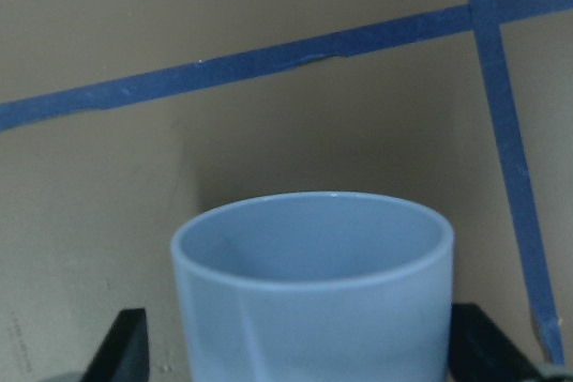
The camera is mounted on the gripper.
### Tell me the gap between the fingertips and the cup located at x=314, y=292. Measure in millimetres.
The gap is 48 millimetres.

